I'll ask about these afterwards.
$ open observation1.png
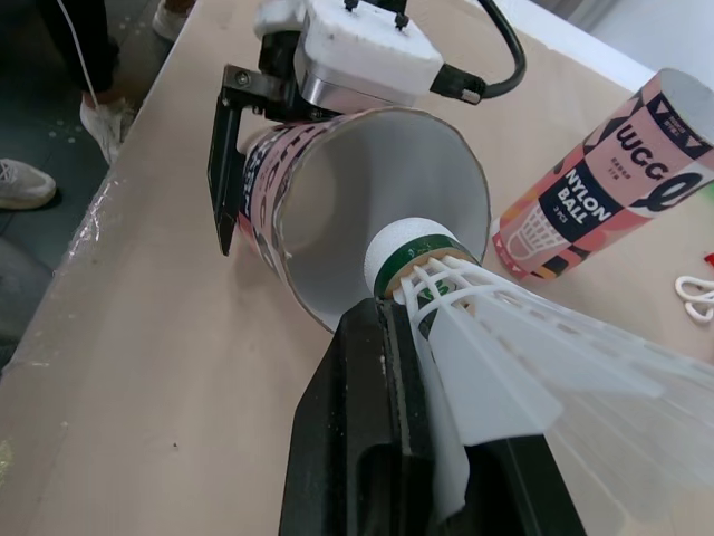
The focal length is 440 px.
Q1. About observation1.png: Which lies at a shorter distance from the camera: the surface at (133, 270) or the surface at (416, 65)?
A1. the surface at (416, 65)

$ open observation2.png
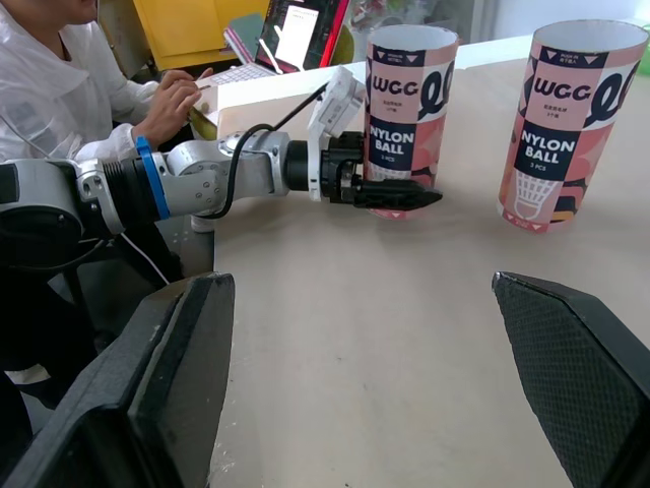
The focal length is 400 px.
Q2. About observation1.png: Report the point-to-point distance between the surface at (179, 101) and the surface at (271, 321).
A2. about 16.9 cm

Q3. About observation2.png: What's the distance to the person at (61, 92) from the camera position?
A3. about 76.7 cm

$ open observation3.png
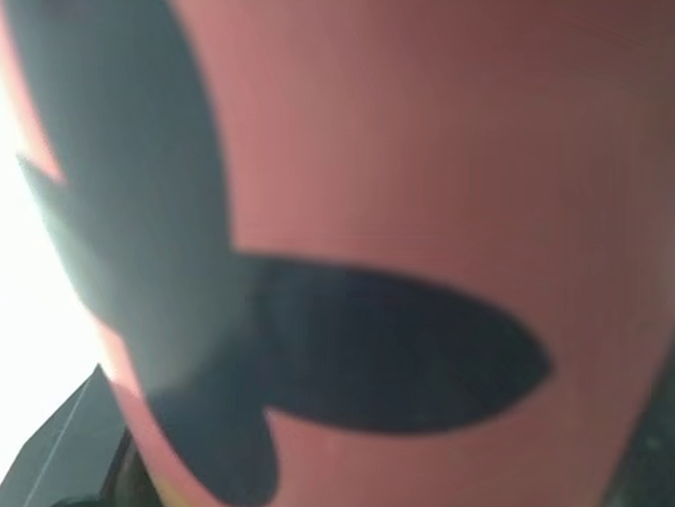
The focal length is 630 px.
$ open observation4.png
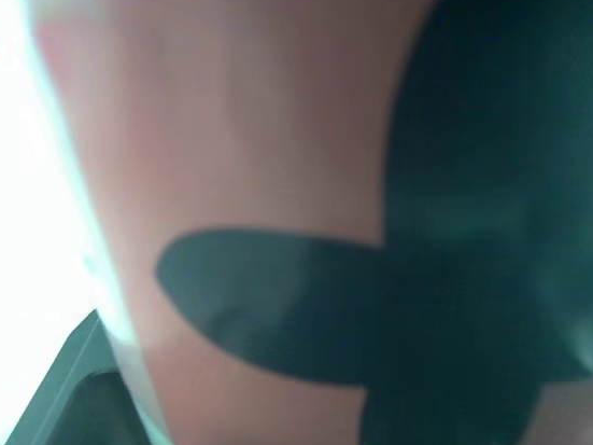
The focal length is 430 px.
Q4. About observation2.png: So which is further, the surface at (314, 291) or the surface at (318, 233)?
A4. the surface at (318, 233)

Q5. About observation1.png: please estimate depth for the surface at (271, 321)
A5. about 24.1 cm

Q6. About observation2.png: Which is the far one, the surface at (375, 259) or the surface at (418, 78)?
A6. the surface at (375, 259)

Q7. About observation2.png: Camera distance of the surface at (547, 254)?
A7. about 32.1 cm

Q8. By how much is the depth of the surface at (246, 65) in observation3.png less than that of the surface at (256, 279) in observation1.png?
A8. 19.8 cm

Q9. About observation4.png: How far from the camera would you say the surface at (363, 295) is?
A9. about 5.0 cm

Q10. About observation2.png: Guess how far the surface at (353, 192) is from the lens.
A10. about 35.6 cm

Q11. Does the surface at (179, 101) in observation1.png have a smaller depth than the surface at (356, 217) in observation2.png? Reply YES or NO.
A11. YES

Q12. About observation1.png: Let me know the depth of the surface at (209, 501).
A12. about 18.8 cm

